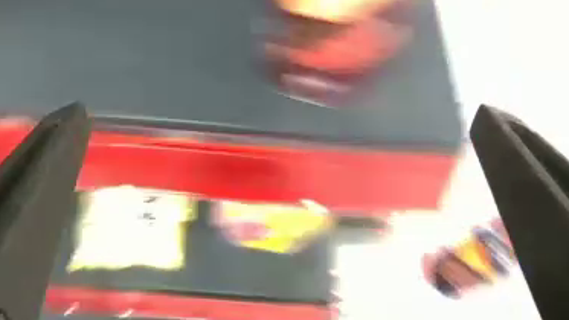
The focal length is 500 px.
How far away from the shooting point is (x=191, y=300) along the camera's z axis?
0.62 m

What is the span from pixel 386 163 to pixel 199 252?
42.5cm

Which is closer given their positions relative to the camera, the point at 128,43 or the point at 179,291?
the point at 128,43

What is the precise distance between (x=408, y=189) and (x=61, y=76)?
19.8cm

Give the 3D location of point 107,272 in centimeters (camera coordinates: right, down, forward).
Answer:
(-22.1, 14.0, 61.4)

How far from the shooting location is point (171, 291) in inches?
24.43

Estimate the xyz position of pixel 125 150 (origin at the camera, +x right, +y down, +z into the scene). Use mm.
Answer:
(-83, -5, 256)

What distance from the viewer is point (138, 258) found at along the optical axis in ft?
2.02

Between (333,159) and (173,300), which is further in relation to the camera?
(173,300)

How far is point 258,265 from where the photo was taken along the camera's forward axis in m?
0.64

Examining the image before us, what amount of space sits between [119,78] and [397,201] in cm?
16.7

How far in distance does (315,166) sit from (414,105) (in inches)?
2.48

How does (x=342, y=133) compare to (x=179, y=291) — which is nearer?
(x=342, y=133)

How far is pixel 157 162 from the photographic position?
0.26m

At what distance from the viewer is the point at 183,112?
25.7cm

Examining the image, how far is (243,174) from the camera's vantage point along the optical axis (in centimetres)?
26.8

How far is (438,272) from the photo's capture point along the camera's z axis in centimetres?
54.2

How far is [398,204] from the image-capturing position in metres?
0.29

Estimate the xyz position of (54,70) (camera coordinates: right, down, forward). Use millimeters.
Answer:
(-126, -49, 262)

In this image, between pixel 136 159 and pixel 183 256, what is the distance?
403 mm

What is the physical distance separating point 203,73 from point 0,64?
0.368 ft
